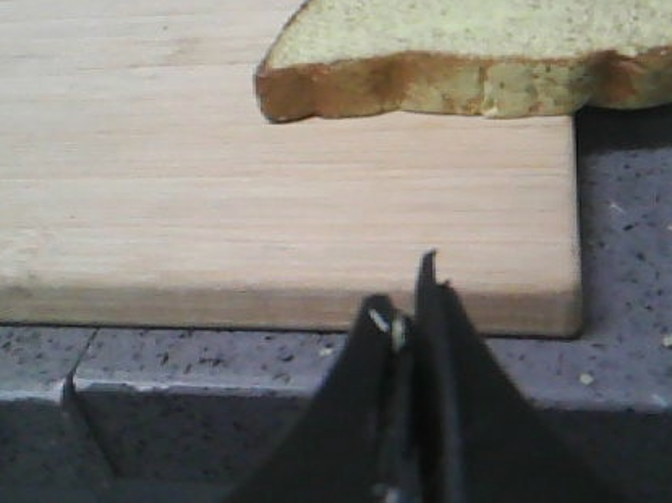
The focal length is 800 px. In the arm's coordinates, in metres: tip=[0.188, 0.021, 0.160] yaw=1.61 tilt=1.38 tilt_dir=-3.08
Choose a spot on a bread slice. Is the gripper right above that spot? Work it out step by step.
Bread slice: at (510, 20)
Spot straight below the gripper: below the picture
Error right in the picture ≈ 0.031 m
Error up in the picture ≈ 0.150 m
Picture right, in the arm's axes = (cos(yaw), sin(yaw)) = (cos(1.61), sin(1.61)) = (-0.039, 0.999)
Picture up, in the arm's axes = (-sin(yaw), cos(yaw)) = (-0.999, -0.039)
Move = error right × picture right + error up × picture up = 0.031 × (-0.039, 0.999) + 0.150 × (-0.999, -0.039) = (-0.151, 0.025) m
Goal = tip + move = (0.188, 0.021) + (-0.151, 0.025) = (0.037, 0.046) m
Distance to move = √((-0.151)² + 0.025²) = 0.153 m
Lined up (within 0.02 m)? 0.153 ≥ 0.02, so no
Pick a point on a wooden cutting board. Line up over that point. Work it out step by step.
Wooden cutting board: at (86, 169)
Spot straight below the gripper: below the picture
Error right in the picture ≈ -0.101 m
Error up in the picture ≈ 0.117 m
Picture right, in the arm's axes = (cos(yaw), sin(yaw)) = (cos(1.61), sin(1.61)) = (-0.039, 0.999)
Picture up, in the arm's axes = (-sin(yaw), cos(yaw)) = (-0.999, -0.039)
Move = error right × picture right + error up × picture up = -0.101 × (-0.039, 0.999) + 0.117 × (-0.999, -0.039) = (-0.113, -0.105) m
Goal = tip + move = (0.188, 0.021) + (-0.113, -0.105) = (0.075, -0.084) m
Distance to move = √((-0.113)² + (-0.105)²) = 0.154 m
Already lined up (within 0.02 m)? 0.154 ≥ 0.02, so no
